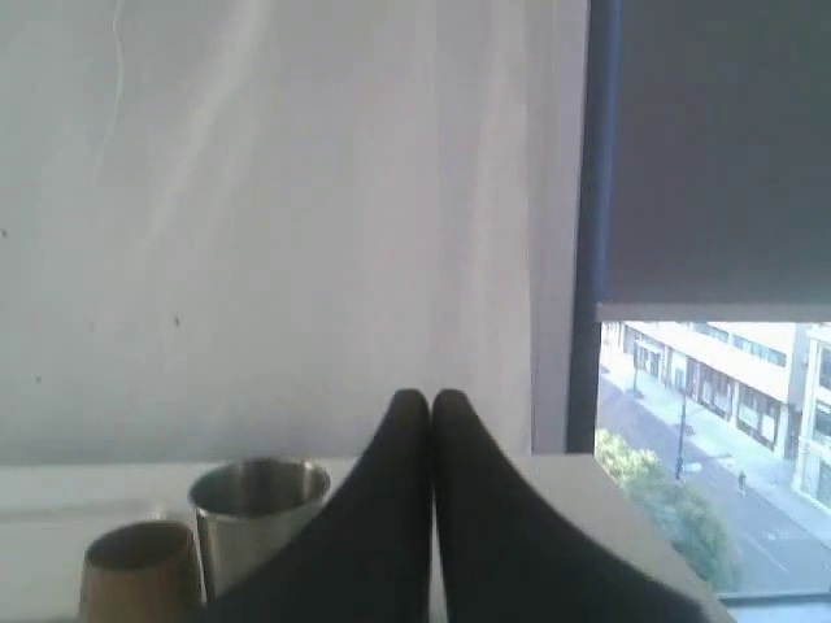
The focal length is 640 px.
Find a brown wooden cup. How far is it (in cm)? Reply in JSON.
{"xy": [139, 567], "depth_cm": 40.4}
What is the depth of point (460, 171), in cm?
77.7
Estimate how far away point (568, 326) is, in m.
0.827
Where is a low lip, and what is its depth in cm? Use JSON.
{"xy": [313, 466], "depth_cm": 43.8}
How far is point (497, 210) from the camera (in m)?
0.789
